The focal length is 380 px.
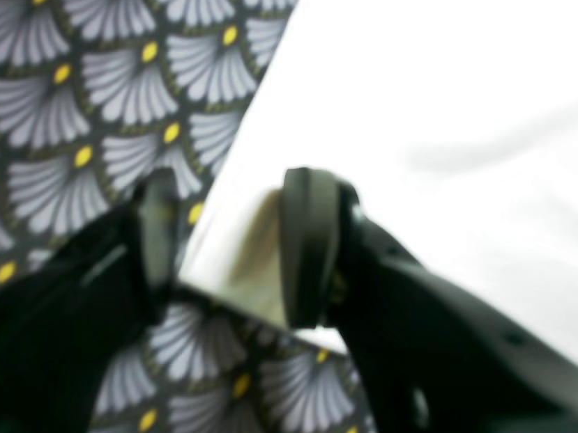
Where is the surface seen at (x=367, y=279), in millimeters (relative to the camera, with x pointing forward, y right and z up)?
(83, 16, -13)

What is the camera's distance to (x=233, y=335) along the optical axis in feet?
0.36

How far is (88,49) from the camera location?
0.352 ft

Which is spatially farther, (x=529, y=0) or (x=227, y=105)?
(x=529, y=0)

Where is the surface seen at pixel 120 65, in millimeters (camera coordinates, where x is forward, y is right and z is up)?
(110, -51, 46)

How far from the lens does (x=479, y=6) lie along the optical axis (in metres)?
0.15

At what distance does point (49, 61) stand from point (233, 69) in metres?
0.06

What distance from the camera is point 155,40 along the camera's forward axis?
0.11m

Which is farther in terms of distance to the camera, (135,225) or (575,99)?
(575,99)

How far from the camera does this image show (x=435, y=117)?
5.44 inches

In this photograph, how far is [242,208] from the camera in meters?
0.12

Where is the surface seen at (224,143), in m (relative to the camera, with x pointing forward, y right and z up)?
(0.116, -0.020, 0.023)

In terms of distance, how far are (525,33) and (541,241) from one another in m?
0.08

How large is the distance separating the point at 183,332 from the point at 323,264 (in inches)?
1.99

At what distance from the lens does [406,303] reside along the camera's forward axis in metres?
0.07

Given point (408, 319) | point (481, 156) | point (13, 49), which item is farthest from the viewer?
point (481, 156)

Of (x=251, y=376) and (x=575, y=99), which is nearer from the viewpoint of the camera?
(x=251, y=376)

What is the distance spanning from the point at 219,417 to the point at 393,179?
91mm

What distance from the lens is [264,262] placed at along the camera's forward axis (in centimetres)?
11.5

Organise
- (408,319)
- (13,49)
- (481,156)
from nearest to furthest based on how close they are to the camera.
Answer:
(408,319) → (13,49) → (481,156)

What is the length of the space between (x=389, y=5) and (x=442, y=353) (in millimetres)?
123

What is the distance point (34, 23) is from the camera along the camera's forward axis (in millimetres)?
104

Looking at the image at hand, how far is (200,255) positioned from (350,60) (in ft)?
0.27
